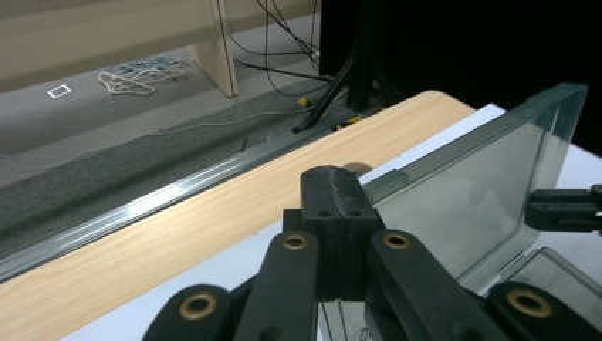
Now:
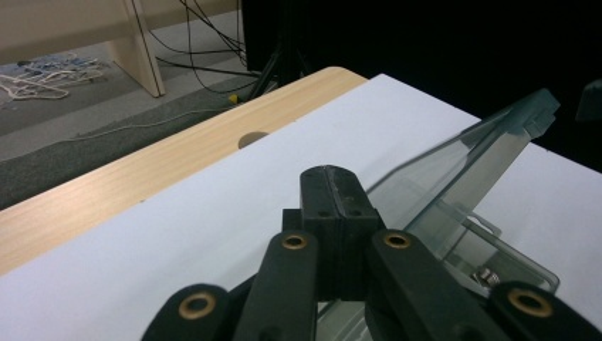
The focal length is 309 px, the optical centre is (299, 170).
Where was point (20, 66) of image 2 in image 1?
[117, 64]
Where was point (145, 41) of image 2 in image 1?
[225, 44]
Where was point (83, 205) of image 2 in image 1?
[196, 228]
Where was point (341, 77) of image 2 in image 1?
[441, 103]
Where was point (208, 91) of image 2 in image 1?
[278, 93]
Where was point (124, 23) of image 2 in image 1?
[209, 27]
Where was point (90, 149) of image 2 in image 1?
[170, 144]
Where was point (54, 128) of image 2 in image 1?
[142, 122]
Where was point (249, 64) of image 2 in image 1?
[321, 69]
